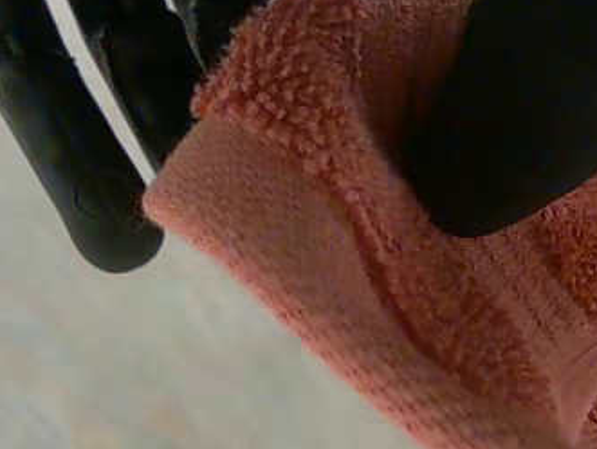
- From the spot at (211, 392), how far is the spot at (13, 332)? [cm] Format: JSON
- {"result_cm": 16.5}
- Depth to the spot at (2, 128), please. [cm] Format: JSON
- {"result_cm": 60.5}
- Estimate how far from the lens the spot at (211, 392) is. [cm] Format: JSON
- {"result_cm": 55.7}
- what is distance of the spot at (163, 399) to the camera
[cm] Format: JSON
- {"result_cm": 55.3}
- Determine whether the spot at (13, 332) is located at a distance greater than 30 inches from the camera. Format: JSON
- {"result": false}
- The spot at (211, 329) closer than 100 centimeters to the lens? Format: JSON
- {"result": true}
